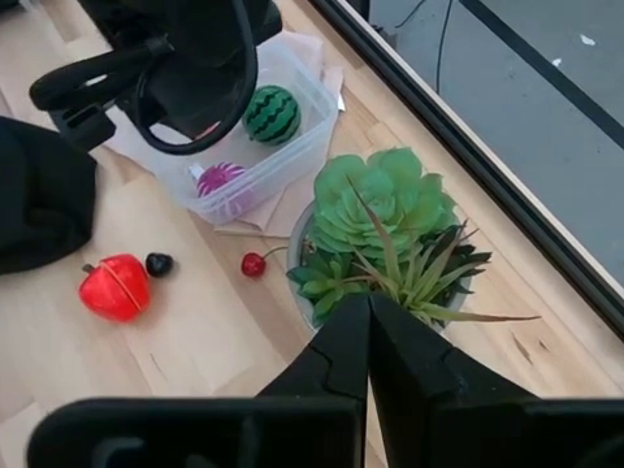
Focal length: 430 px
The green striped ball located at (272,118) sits 0.344m from the gripper's fingertips.
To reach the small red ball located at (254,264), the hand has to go left.
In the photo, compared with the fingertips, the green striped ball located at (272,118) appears higher.
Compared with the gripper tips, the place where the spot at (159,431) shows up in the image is lower.
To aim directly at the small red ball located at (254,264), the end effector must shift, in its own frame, down.
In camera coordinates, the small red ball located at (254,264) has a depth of 0.406m.
